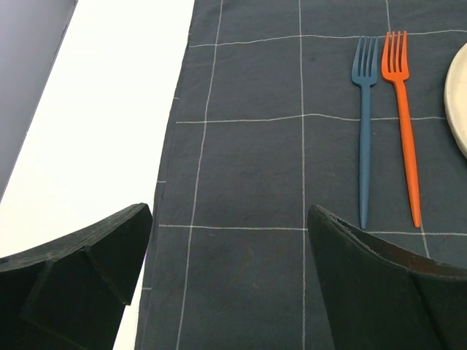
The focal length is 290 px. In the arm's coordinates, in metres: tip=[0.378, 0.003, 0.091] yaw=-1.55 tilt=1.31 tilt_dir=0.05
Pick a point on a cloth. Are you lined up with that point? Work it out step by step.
Cloth: pixel (261, 144)
Where the gripper would land, going straight down: (245, 239)
Gap right in the image ≈ 0.015 m
Gap up in the image ≈ 0.082 m
Image right, in the arm's axes = (cos(yaw), sin(yaw)) = (cos(-1.55), sin(-1.55)) = (0.021, -1.000)
Image up, in the arm's axes = (-sin(yaw), cos(yaw)) = (1.000, 0.021)
Move = gap right × image right + gap up × image up = 0.015 × (0.021, -1.000) + 0.082 × (1.000, 0.021) = (0.082, -0.013) m
Target = tip + move = (0.378, 0.003) + (0.082, -0.013) = (0.460, -0.010) m
Distance to move = √(0.082² + (-0.013)²) = 0.083 m
Lined up (within 0.02 m)? 0.083 ≥ 0.02, so no
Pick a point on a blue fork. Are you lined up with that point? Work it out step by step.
Blue fork: pixel (365, 61)
Where the gripper would land, going straight down: (245, 239)
Gap right in the image ≈ 0.115 m
Gap up in the image ≈ 0.164 m
Image right, in the arm's axes = (cos(yaw), sin(yaw)) = (cos(-1.55), sin(-1.55)) = (0.021, -1.000)
Image up, in the arm's axes = (-sin(yaw), cos(yaw)) = (1.000, 0.021)
Move = gap right × image right + gap up × image up = 0.115 × (0.021, -1.000) + 0.164 × (1.000, 0.021) = (0.166, -0.112) m
Target = tip + move = (0.378, 0.003) + (0.166, -0.112) = (0.544, -0.109) m
Distance to move = √(0.166² + (-0.112)²) = 0.200 m
Lined up (within 0.02 m)? 0.200 ≥ 0.02, so no
